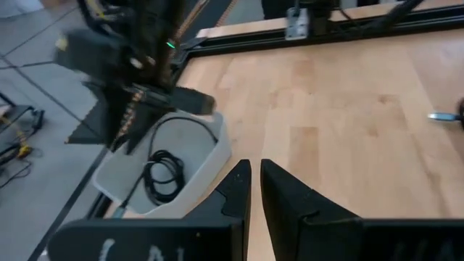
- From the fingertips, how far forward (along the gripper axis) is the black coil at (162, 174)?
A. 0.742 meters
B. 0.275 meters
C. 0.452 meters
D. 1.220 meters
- B
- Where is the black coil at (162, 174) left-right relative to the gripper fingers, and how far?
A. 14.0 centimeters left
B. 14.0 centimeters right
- A
